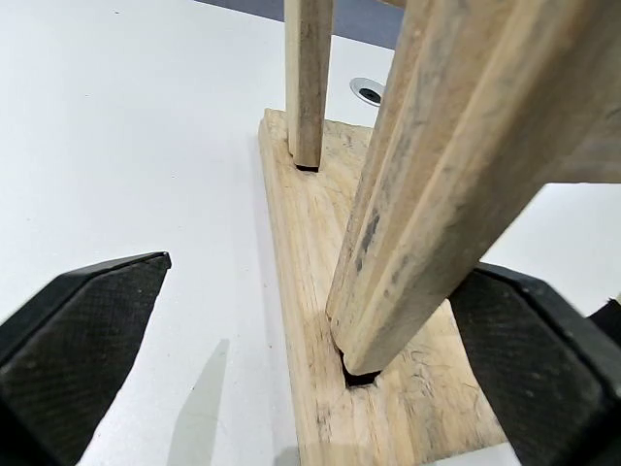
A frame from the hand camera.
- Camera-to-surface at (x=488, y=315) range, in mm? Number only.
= 69
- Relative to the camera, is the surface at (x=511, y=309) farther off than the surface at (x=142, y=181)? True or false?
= False.
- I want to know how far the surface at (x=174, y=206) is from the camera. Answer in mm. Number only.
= 187
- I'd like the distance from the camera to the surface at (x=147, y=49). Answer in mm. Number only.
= 273
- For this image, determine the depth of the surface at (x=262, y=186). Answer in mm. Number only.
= 220
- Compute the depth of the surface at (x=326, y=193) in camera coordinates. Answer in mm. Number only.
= 195
